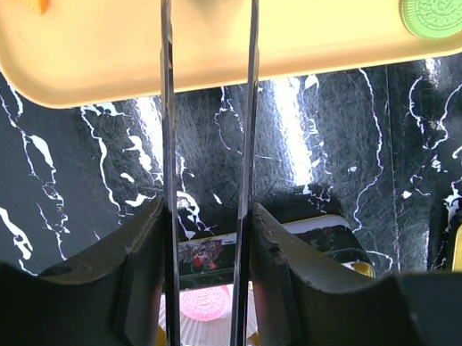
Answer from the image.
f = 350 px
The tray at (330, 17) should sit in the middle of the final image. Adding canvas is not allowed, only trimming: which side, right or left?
Left
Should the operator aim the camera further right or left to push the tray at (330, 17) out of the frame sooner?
Left
